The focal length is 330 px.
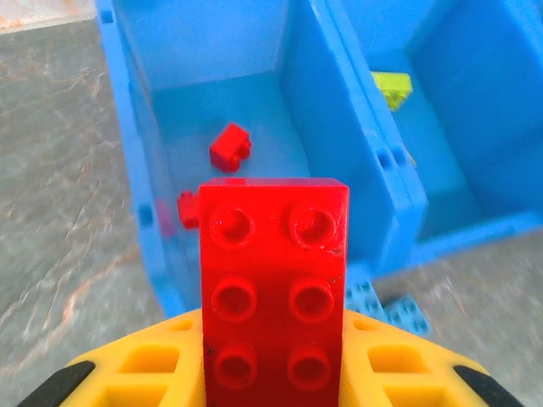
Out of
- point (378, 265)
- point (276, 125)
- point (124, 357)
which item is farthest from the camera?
point (276, 125)

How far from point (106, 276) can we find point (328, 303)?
0.249m

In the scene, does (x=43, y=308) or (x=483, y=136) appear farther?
(x=483, y=136)

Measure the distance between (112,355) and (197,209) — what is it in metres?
0.198

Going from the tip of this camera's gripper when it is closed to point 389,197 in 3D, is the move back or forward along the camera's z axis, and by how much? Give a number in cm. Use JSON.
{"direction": "forward", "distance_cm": 10.2}

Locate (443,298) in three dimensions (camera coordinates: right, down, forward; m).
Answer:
(0.157, 0.083, 0.295)

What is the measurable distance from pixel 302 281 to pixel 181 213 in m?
0.208

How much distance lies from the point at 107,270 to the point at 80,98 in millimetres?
165

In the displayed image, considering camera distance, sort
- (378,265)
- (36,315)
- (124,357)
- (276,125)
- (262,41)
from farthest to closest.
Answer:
(276,125), (262,41), (36,315), (378,265), (124,357)

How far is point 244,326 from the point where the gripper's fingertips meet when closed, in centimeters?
2.8

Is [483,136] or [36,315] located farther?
[483,136]

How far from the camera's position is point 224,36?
280 mm

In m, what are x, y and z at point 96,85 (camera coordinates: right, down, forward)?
(-0.164, -0.114, 0.318)

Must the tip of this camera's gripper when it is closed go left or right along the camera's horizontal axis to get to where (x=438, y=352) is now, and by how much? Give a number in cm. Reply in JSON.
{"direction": "right", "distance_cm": 3.4}

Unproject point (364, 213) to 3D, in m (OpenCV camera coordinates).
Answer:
(0.067, 0.006, 0.229)

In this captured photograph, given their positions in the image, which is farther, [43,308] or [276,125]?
[276,125]

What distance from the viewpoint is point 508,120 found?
274mm

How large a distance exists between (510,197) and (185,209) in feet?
0.909

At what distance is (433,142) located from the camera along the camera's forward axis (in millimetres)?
340

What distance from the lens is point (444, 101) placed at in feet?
1.097

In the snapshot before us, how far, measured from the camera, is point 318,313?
0.067 meters

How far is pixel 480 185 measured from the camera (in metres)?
0.315

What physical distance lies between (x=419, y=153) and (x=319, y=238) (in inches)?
12.17

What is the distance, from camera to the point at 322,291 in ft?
0.215

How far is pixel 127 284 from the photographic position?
267mm

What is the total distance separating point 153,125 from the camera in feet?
0.918

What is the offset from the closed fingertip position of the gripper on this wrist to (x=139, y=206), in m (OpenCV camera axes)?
(-0.068, -0.034, 0.081)
